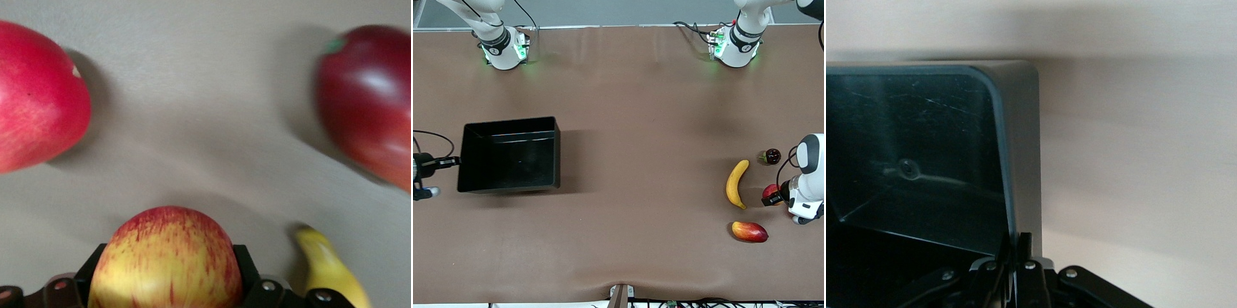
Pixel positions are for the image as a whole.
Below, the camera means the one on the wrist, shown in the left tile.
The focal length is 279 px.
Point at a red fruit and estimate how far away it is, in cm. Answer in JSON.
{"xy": [20, 96], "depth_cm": 12.1}
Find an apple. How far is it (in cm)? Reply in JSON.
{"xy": [165, 261], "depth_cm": 10.5}
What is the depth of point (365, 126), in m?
0.138
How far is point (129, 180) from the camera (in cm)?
19.6
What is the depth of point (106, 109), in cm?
18.5
